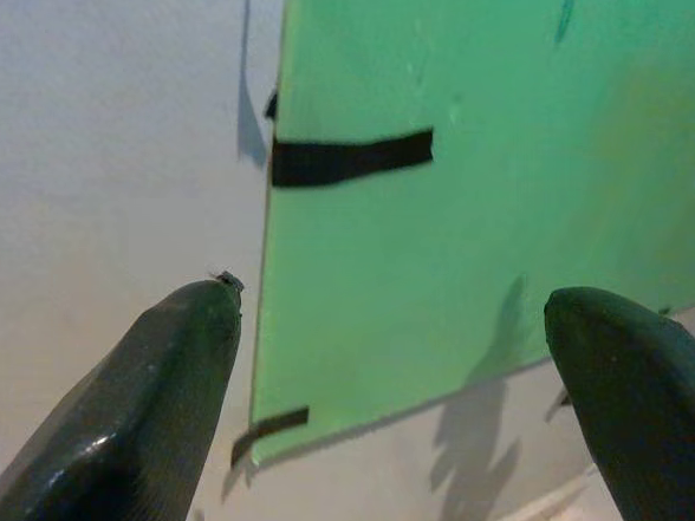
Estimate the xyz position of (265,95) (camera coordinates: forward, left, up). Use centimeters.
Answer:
(16.1, 2.7, 5.5)

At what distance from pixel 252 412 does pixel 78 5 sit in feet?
0.647

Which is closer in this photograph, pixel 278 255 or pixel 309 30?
pixel 309 30

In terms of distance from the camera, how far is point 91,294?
17.9 cm

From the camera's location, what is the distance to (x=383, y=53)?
0.163 metres

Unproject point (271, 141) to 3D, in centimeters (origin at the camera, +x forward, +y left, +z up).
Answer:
(17.1, 2.7, 4.2)

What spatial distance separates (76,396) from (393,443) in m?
0.334

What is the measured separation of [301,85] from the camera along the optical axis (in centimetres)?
16.0

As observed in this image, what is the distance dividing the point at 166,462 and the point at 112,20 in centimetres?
12.0

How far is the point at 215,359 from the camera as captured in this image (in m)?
0.084

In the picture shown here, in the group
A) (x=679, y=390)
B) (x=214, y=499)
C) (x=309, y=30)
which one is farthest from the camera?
(x=214, y=499)

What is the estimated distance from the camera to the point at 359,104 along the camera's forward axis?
0.171 metres

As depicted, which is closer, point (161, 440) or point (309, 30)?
point (161, 440)

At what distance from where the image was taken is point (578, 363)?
0.088 m

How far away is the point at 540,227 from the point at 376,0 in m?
0.162

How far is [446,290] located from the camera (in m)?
0.262

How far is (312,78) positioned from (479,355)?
9.27 inches

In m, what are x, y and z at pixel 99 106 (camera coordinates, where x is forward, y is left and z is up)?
(0.143, 0.073, 0.045)

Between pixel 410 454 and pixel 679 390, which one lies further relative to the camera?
pixel 410 454

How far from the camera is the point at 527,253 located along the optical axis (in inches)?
10.79

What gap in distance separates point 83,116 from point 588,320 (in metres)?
0.144

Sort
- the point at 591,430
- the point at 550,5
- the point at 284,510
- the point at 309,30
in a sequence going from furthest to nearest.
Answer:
1. the point at 284,510
2. the point at 550,5
3. the point at 309,30
4. the point at 591,430

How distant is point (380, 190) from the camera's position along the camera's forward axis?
0.651 feet
